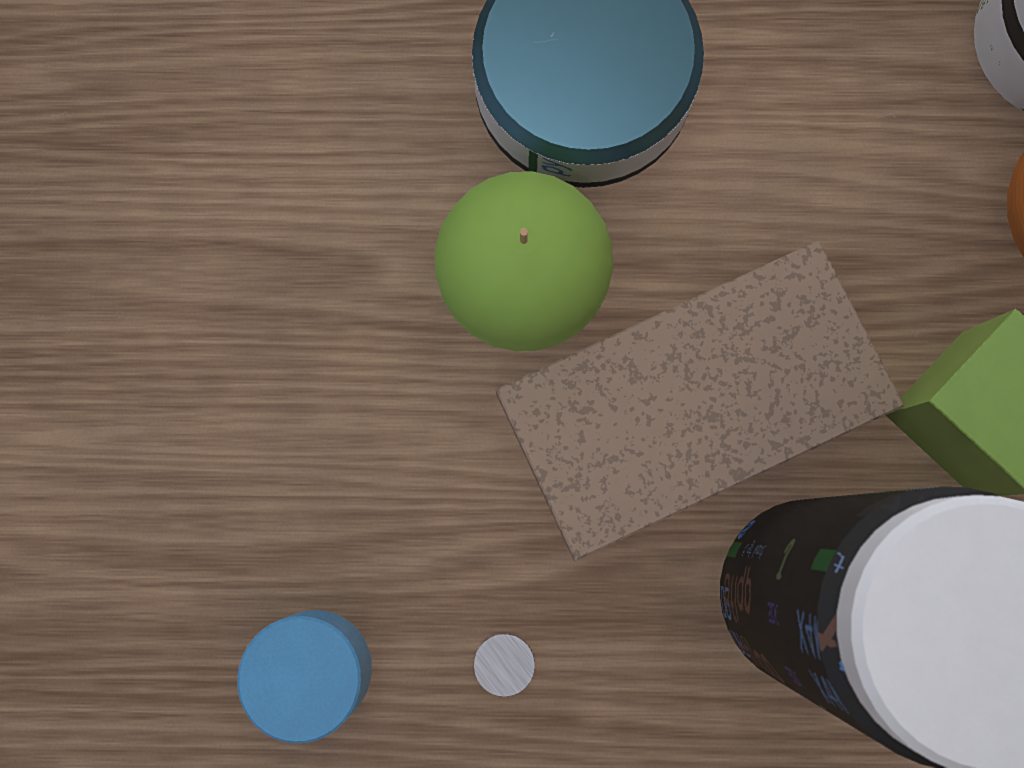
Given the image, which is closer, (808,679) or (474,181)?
(808,679)

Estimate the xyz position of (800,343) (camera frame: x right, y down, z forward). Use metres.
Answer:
(0.104, -0.015, 0.380)

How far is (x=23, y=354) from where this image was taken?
15.89 inches

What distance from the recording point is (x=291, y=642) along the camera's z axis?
36.0 centimetres

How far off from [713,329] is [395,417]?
123 millimetres

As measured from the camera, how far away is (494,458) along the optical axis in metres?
0.396

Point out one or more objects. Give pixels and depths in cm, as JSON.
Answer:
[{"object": "box", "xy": [697, 400], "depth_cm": 37.8}, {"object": "coin", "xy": [504, 665], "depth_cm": 38.4}]

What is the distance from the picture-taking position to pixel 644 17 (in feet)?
1.254

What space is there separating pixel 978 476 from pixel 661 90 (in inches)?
7.01

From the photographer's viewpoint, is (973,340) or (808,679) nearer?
(808,679)

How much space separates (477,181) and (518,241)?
73mm

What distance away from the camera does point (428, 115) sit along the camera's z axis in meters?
0.415

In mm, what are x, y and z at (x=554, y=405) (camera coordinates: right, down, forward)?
(15, 8, 378)

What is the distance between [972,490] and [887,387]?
0.400ft

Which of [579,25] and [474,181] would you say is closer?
[579,25]

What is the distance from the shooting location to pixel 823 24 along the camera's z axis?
16.46 inches

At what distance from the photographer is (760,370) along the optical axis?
1.243 feet

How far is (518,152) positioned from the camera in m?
0.392
